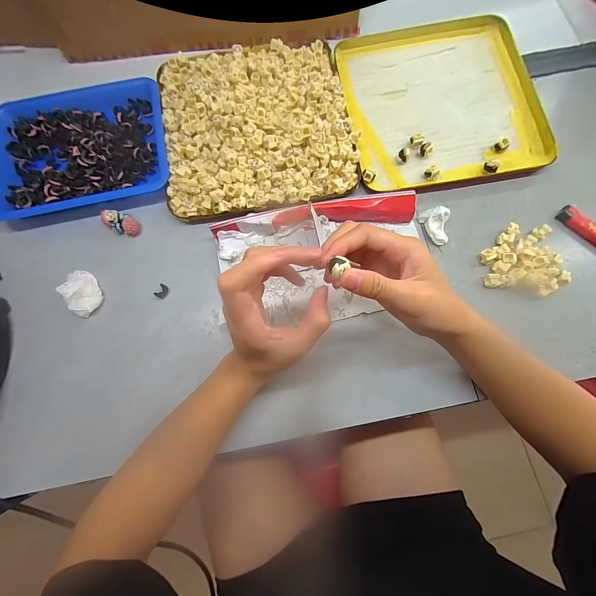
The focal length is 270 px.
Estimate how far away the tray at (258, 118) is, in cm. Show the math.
Edges: (164, 134), (357, 134)
Real size ~ 24.5 cm
Apparent size = 357 - 164 = 193 px
Depth = focal length * real size / apparent size = 270 * 24.5 / 193 = 34.3 cm
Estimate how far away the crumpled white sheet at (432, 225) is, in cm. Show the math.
Edges: (438, 205), (438, 246)
Real size ~ 4.7 cm
Apparent size = 246 - 205 = 41 px
Depth = focal length * real size / apparent size = 270 * 4.7 / 41 = 31.0 cm
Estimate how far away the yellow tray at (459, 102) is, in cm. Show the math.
Edges: (349, 116), (534, 84)
Real size ~ 24.8 cm
Apparent size = sqrt((534 - 349)**2 + (116 - 84)**2) = 188 px
Depth = focal length * real size / apparent size = 270 * 24.8 / 188 = 35.6 cm
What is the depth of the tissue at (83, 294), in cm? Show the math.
Edges: (67, 276), (98, 308)
Real size ~ 5.2 cm
Apparent size = sqrt((98 - 67)**2 + (308 - 276)**2) = 45 px
Depth = focal length * real size / apparent size = 270 * 5.2 / 45 = 31.2 cm
